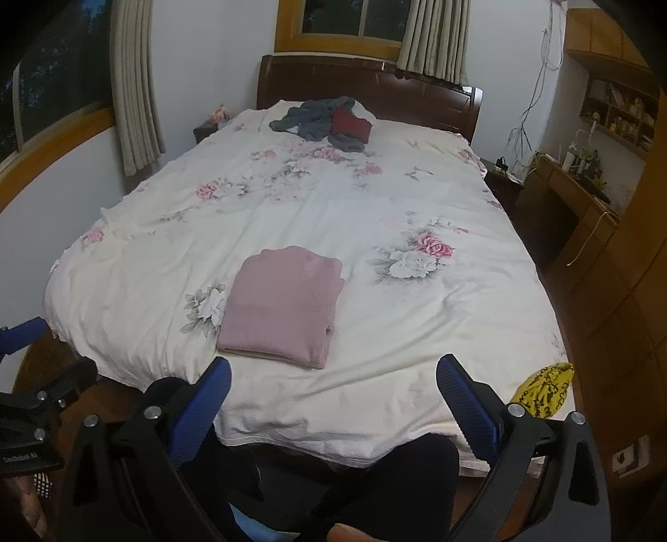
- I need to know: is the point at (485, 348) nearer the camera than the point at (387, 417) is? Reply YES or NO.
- NO.
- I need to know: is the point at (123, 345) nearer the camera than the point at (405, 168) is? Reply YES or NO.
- YES.
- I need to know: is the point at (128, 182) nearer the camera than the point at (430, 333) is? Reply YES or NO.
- NO.
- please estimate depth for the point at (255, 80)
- Roughly 153.7 centimeters.
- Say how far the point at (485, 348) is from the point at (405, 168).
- Roughly 95.8 centimeters.
